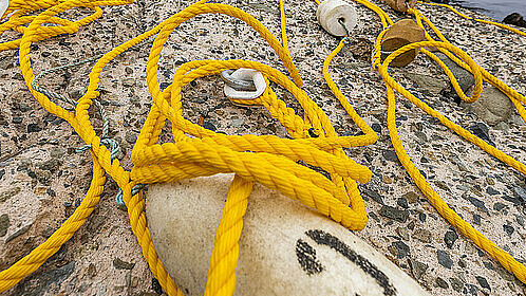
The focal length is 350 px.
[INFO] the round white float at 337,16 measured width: 14.0 cm
